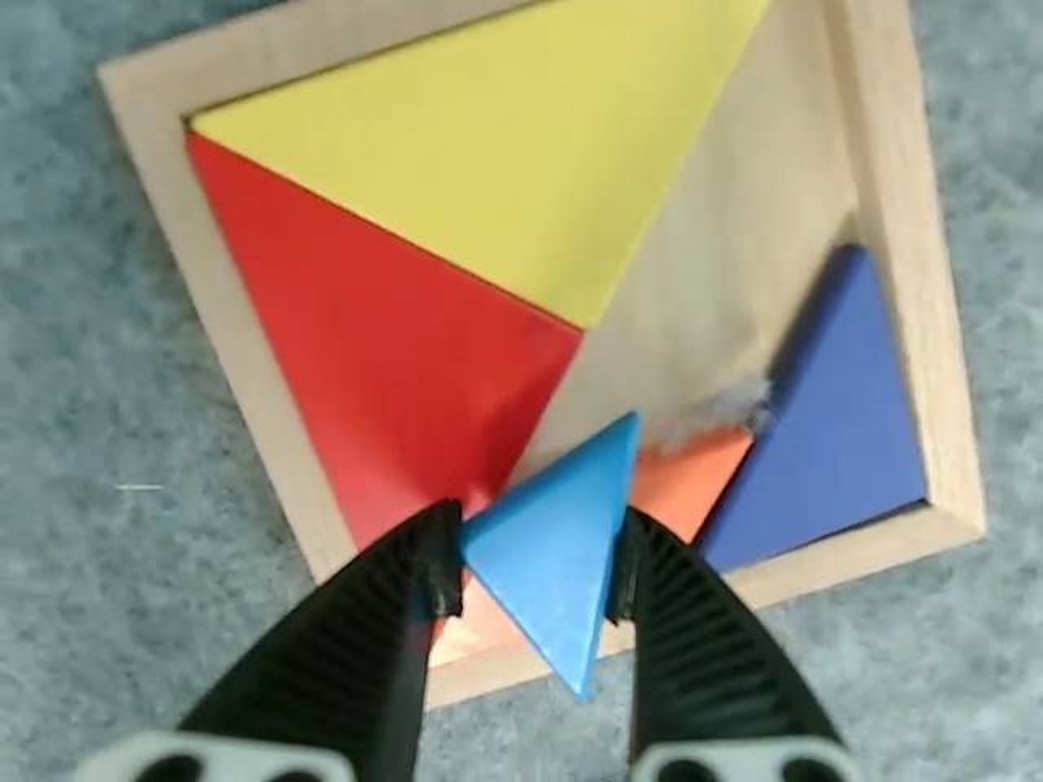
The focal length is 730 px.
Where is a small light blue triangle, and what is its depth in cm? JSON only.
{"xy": [553, 553], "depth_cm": 11.2}
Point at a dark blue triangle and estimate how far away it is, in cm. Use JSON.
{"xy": [823, 424], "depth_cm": 13.0}
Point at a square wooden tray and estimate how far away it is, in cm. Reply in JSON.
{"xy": [178, 196], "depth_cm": 11.1}
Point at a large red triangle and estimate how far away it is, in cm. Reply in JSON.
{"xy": [374, 360], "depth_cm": 11.8}
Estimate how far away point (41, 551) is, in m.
0.133
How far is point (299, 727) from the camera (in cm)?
7.8
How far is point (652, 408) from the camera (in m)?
0.133
